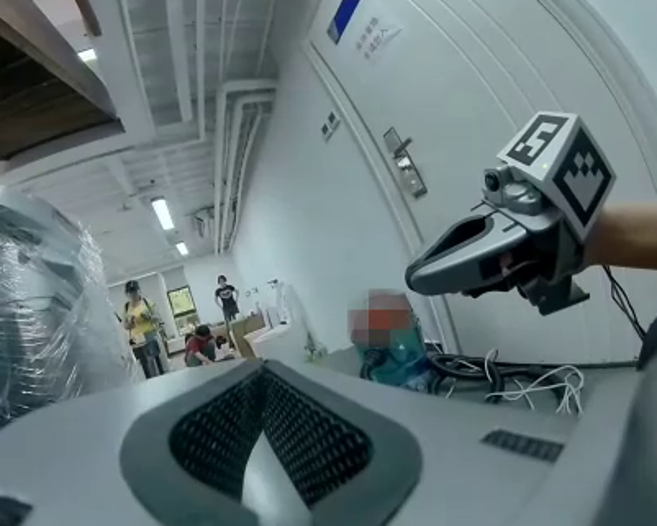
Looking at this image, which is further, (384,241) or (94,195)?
(94,195)

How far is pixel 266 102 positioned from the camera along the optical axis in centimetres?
196.9

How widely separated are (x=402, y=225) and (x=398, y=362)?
2.186ft

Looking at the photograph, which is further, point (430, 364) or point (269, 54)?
point (269, 54)

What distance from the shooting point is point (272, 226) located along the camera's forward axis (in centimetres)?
303.1

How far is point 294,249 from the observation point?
8.925 ft

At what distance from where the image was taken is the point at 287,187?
234.0cm

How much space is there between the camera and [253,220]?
376.0cm

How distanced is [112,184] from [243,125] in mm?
1732

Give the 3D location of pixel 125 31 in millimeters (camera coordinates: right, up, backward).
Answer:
(-1111, 1395, -767)

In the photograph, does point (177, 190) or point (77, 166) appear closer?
point (77, 166)

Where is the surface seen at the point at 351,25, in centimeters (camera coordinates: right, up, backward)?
(19.3, 118.5, -96.3)

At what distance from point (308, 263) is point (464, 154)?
1805 mm

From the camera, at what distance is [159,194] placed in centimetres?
297.3

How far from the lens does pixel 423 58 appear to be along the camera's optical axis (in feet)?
2.674

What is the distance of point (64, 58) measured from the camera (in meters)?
0.417

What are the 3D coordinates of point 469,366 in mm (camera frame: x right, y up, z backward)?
(600, -428, -990)

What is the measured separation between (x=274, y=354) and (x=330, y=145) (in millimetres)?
2434

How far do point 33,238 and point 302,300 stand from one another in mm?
2751

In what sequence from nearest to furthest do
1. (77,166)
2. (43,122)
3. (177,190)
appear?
(43,122), (77,166), (177,190)

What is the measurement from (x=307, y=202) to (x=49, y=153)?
2425mm

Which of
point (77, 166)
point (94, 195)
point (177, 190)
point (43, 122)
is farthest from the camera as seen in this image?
point (177, 190)

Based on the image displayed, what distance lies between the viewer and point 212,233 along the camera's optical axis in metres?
4.449
